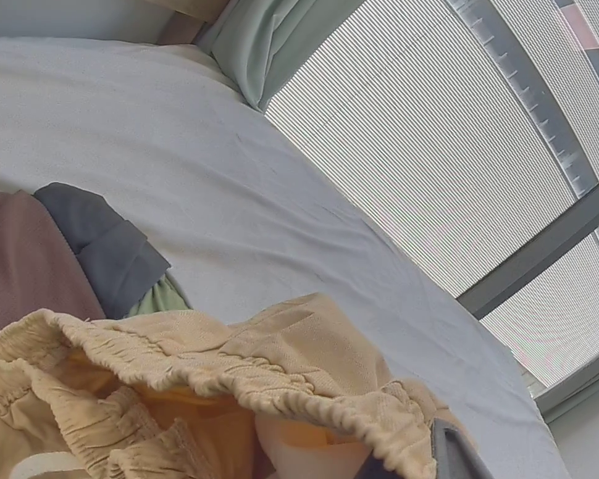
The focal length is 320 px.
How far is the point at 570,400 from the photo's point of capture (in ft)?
4.364

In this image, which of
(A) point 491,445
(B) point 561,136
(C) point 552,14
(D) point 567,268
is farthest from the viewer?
(D) point 567,268

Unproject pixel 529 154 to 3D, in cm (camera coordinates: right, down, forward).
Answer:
(93.6, -38.5, 108.7)

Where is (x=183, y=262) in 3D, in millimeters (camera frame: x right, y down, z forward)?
(-147, 27, 416)

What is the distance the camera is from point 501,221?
1.249 metres

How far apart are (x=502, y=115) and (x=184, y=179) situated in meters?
1.149

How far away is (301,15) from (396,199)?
0.758 meters

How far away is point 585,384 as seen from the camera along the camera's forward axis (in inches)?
50.00

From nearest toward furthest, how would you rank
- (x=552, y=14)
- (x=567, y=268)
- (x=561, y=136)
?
1. (x=552, y=14)
2. (x=561, y=136)
3. (x=567, y=268)

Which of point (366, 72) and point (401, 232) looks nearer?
point (366, 72)

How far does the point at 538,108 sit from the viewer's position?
3.262 feet

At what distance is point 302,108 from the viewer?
1142 mm

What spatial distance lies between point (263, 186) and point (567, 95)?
1261 mm

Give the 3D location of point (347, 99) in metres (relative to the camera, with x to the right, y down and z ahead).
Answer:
(0.151, -0.503, 1.106)

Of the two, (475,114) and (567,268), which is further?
(567,268)

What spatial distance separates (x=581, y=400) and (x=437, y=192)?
1.646 meters

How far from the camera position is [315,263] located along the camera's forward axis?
25.73 inches

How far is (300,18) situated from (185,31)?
0.375 m

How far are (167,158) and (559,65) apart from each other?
1380 millimetres

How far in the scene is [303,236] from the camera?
0.694 metres

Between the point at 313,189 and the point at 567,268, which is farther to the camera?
the point at 567,268

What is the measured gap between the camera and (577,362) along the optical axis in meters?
1.385

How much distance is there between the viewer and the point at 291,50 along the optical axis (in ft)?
3.216
